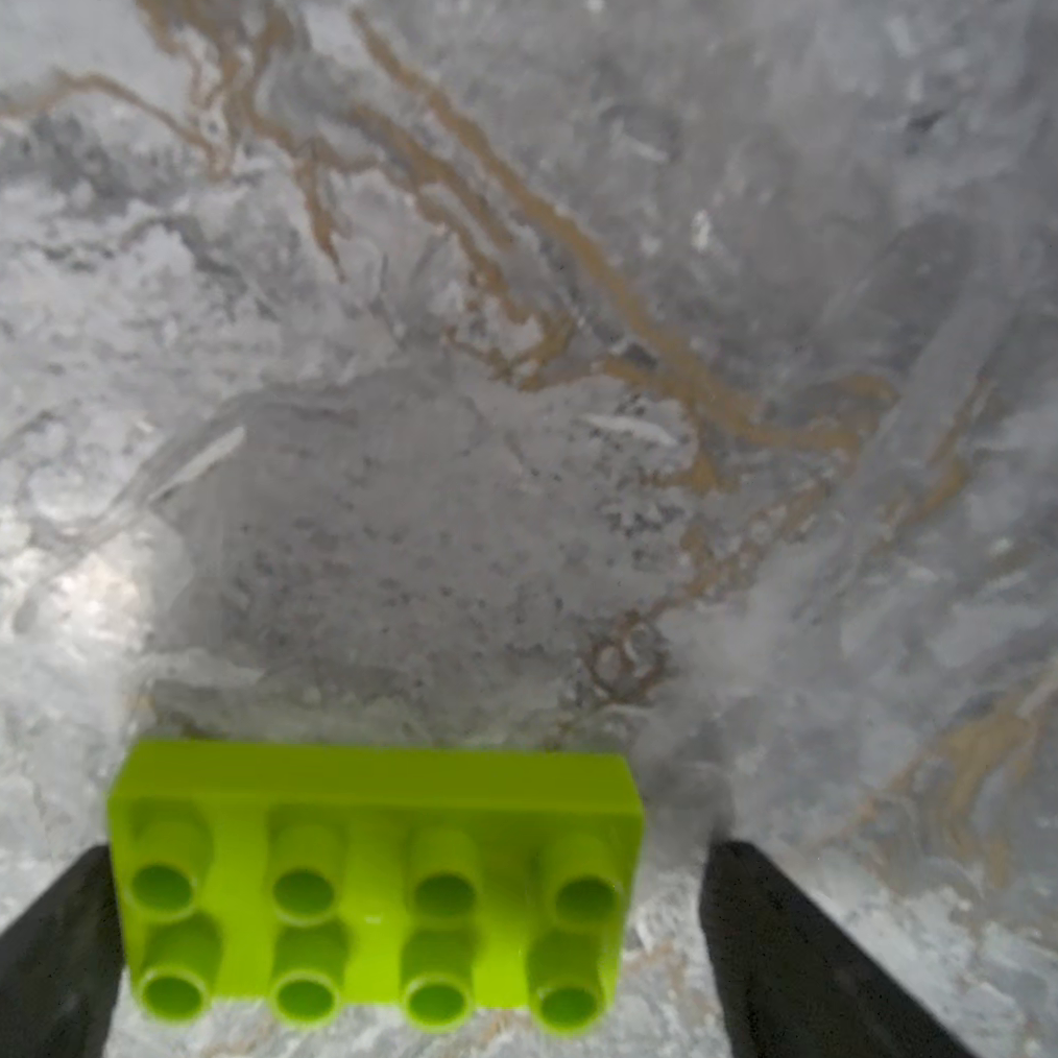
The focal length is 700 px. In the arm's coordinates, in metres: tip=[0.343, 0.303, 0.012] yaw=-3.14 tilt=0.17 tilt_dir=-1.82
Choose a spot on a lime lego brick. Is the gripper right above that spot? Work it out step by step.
Lime lego brick: pixel (376, 885)
Going straight down, the gripper lands at: (430, 889)
Error right in the picture ≈ -0.007 m
Error up in the picture ≈ 0.009 m
Picture right, in the arm's axes = (cos(yaw), sin(yaw)) = (cos(-3.14), sin(-3.14)) = (-1.000, -0.002)
Picture up, in the arm's axes = (-sin(yaw), cos(yaw)) = (0.002, -1.000)
Move = error right × picture right + error up × picture up = -0.007 × (-1.000, -0.002) + 0.009 × (0.002, -1.000) = (0.007, -0.009) m
Target = tip + move = (0.343, 0.303) + (0.007, -0.009) = (0.350, 0.294) m
Distance to move = √(0.007² + (-0.009)²) = 0.011 m
Lined up (within 0.02 m)? 0.011 < 0.02, so yes
